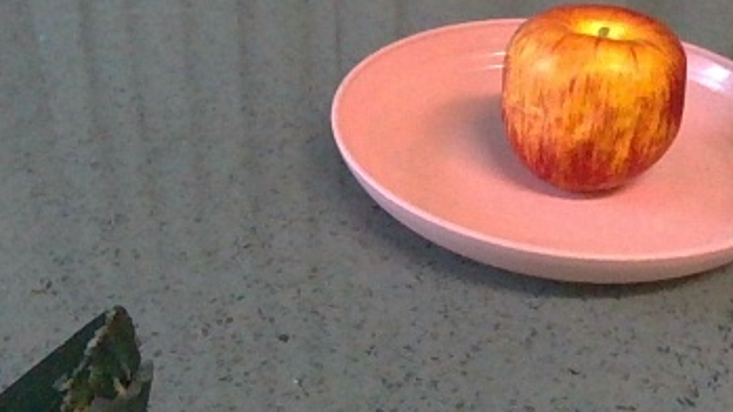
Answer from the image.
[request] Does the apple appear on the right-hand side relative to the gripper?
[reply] Yes
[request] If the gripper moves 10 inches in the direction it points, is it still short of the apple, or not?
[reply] No
